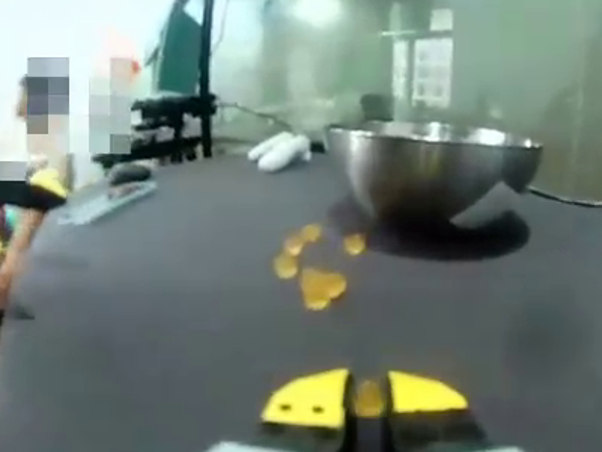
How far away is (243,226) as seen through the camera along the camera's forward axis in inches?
11.87

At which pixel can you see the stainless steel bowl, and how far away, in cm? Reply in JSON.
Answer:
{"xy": [434, 167], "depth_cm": 18.0}

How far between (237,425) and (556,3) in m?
0.642

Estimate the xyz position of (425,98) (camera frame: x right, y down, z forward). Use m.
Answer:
(0.250, -0.271, 0.590)

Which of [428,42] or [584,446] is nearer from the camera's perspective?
[584,446]

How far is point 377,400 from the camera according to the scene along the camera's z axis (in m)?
0.111

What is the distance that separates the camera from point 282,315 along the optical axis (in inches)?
6.69

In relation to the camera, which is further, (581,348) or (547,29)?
(547,29)

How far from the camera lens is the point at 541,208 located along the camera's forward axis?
0.311 m

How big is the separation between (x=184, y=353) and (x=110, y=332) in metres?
0.057

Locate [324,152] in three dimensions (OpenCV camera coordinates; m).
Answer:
(0.050, -0.166, 0.709)

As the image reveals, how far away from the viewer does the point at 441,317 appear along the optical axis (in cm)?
15.4

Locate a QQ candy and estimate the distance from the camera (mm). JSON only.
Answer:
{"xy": [322, 287], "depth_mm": 191}

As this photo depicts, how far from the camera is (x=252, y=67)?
1.149m

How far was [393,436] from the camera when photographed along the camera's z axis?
0.065m

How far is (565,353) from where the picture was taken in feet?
0.351

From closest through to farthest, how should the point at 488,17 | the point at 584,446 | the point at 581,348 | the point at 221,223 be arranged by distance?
the point at 584,446 < the point at 581,348 < the point at 221,223 < the point at 488,17

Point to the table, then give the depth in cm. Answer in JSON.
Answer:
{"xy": [596, 315], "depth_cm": 12.4}

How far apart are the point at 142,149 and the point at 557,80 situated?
178.9 cm

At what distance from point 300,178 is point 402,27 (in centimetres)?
43.3
